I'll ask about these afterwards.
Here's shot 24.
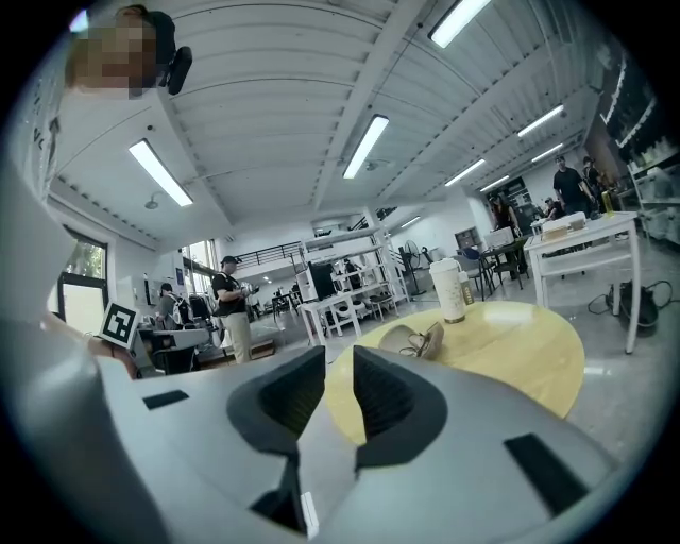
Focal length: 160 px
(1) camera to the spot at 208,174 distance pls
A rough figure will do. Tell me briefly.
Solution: Around 1.6 metres.
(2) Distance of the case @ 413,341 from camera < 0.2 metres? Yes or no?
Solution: no
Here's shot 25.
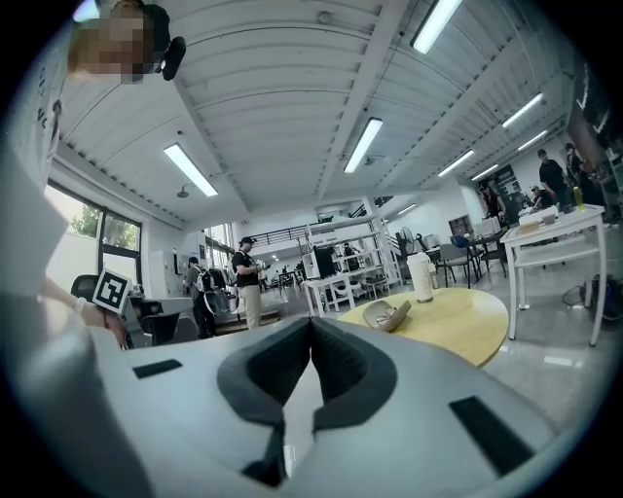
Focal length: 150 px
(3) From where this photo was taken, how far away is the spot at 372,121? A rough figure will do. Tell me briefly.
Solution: The depth is 1.4 metres.
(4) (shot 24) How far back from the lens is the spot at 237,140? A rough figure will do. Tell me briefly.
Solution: The camera is 1.4 metres from the spot at 237,140.
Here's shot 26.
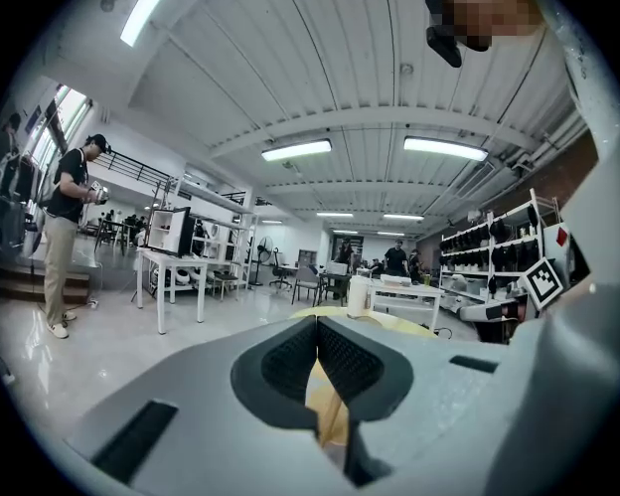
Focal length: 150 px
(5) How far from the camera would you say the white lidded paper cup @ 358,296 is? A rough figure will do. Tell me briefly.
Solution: Around 0.6 metres.
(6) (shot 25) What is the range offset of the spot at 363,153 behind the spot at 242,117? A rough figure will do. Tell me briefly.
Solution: Estimated 0.7 metres.
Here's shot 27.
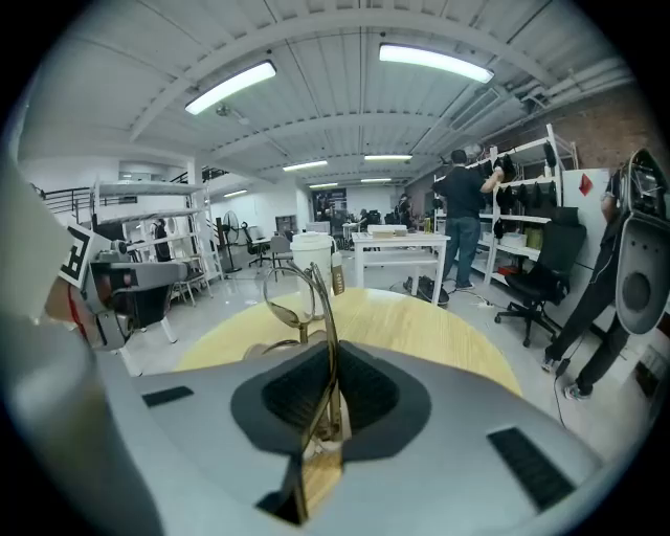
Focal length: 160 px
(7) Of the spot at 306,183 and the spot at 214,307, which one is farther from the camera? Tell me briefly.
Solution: The farther one is the spot at 306,183.
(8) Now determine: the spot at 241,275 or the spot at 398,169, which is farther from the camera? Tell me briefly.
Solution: The spot at 398,169 is further away.
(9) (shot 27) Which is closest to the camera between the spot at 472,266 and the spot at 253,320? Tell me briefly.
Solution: The spot at 253,320 is nearer.
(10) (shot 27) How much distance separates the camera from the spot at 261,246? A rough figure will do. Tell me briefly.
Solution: 3.4 metres from the camera.
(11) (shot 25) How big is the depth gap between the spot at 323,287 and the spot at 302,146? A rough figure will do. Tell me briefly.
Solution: Just about 0.8 metres.
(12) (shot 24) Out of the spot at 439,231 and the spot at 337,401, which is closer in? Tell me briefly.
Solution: The spot at 337,401.
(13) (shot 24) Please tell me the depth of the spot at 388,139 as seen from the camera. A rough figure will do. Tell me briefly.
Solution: Maybe 2.1 metres.
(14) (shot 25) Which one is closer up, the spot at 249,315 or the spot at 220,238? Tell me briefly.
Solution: The spot at 249,315 is in front.
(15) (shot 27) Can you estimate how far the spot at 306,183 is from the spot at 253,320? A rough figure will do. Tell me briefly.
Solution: About 5.4 metres apart.
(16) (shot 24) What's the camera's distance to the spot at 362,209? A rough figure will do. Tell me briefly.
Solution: Looks like 4.0 metres.
